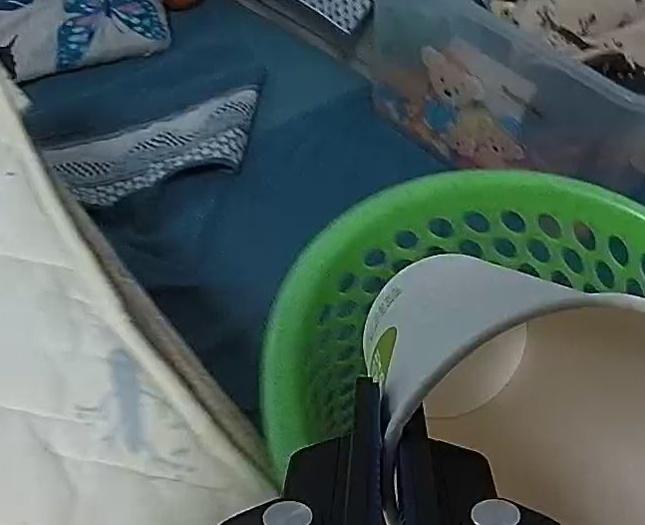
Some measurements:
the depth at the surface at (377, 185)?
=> 0.783 meters.
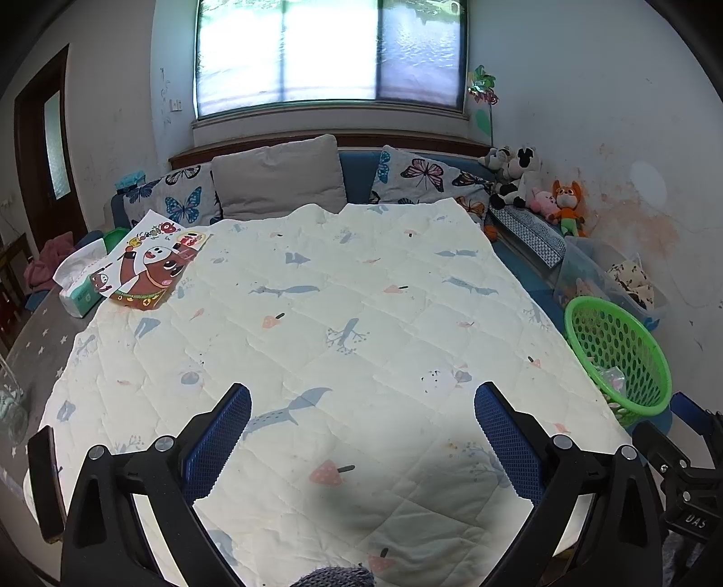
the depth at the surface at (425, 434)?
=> 0.236 meters.
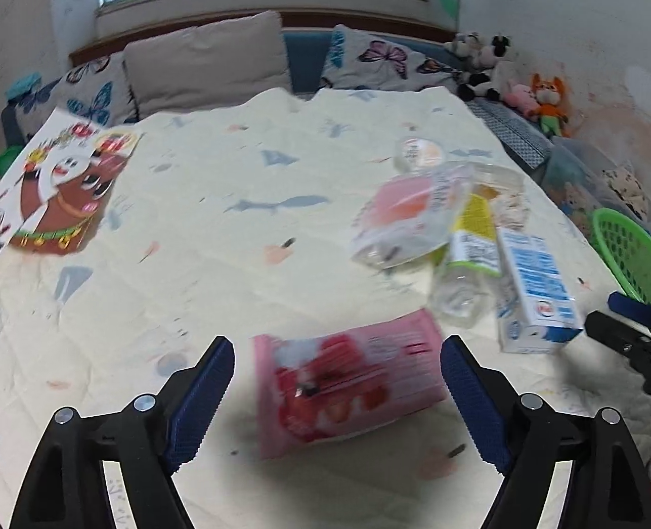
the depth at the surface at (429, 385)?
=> 0.169 meters.
